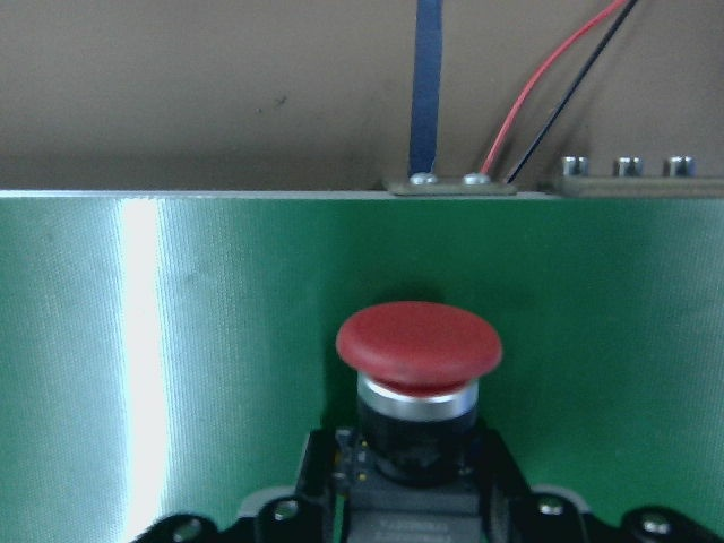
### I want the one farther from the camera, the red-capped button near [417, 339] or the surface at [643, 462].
The surface at [643, 462].

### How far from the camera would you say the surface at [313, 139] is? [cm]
20.7 cm.

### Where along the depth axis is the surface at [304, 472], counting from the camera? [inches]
5.2 in.

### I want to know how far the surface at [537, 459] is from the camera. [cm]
15.6 cm.

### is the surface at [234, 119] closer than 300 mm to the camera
Yes.

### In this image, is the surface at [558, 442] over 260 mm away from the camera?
No.

